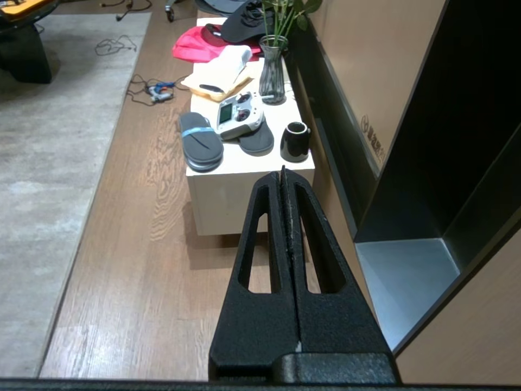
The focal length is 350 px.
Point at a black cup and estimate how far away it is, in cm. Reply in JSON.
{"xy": [296, 142], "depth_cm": 101.9}
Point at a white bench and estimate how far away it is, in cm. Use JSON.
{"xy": [229, 201], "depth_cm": 111.1}
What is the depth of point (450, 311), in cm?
55.2
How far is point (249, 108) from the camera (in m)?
1.09
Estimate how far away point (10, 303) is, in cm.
116.4
